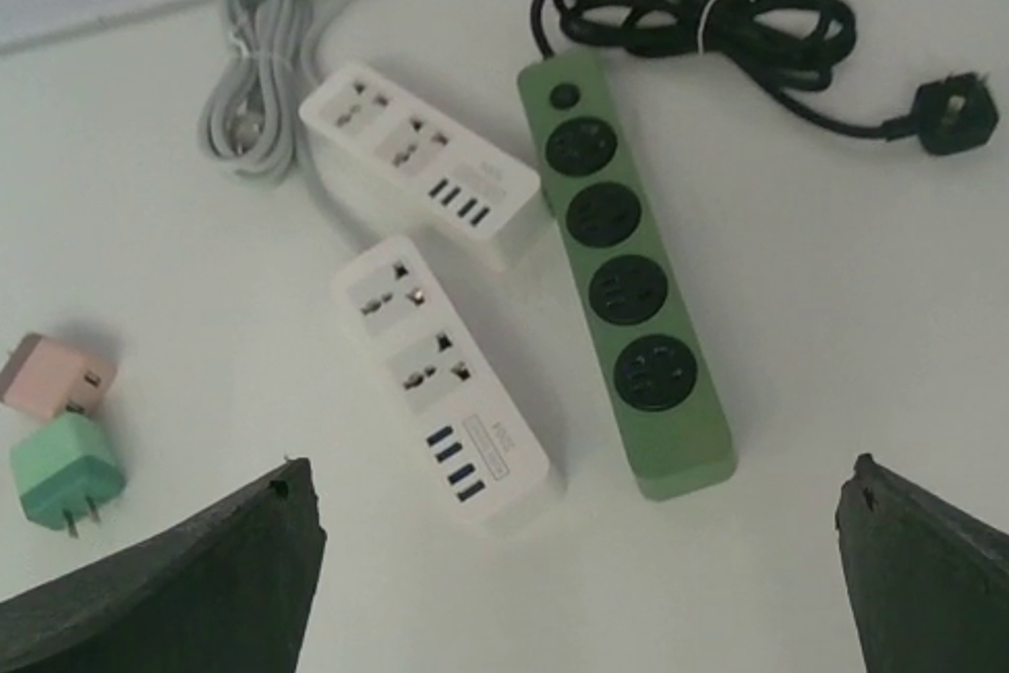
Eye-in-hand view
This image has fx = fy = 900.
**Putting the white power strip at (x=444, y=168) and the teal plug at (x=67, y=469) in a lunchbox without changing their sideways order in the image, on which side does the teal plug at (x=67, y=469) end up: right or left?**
Left.

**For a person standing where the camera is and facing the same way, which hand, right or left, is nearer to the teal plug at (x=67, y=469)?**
Left.

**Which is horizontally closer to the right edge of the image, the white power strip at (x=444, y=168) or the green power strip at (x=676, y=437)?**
The green power strip.

